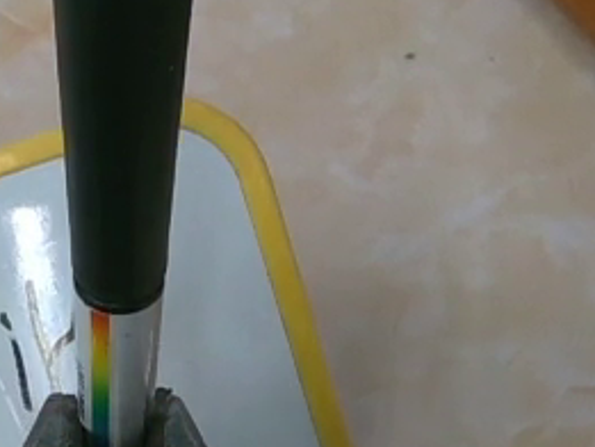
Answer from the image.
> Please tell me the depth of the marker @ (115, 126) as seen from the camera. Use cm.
Around 8.1 centimetres
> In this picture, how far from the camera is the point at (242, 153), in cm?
Around 17.7 centimetres
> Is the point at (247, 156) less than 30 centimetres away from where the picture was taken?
Yep
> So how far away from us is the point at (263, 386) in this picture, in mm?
Around 183 millimetres
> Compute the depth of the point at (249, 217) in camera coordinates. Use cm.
Around 17.8 centimetres
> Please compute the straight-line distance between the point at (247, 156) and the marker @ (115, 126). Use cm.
Around 9.6 centimetres
